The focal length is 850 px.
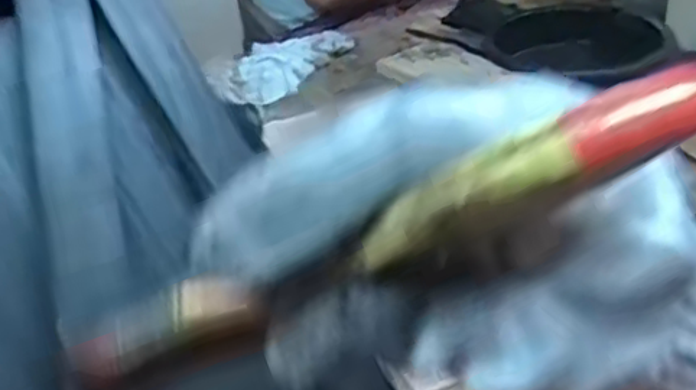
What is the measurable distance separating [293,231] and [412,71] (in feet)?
2.94

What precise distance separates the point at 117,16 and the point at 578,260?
0.21m

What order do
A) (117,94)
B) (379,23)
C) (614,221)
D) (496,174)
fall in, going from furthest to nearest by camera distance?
1. (379,23)
2. (117,94)
3. (614,221)
4. (496,174)

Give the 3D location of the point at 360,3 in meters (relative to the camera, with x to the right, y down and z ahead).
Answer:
(0.022, -0.356, 1.577)

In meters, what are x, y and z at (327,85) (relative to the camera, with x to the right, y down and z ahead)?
(-0.030, -0.154, 1.198)

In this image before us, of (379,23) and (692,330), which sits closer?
(692,330)

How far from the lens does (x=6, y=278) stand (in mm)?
271

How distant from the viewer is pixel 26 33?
29.7 cm

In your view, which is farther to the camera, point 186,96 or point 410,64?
point 410,64

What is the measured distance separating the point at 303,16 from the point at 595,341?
1.40 m

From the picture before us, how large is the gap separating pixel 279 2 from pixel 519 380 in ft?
4.61

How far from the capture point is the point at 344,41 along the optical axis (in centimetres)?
126.1

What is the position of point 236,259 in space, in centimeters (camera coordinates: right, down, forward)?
(-2.2, 1.2, 16.3)

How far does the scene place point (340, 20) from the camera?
1581 millimetres

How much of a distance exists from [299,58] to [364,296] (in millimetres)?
1045

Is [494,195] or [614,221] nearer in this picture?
[494,195]

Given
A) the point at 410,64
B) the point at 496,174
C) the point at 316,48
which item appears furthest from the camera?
the point at 316,48

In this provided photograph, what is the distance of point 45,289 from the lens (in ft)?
0.90

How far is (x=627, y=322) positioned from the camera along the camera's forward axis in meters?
0.18

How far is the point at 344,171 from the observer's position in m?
0.16

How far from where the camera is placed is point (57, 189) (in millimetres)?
282

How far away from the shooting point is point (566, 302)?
0.18m

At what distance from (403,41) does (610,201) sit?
1127mm
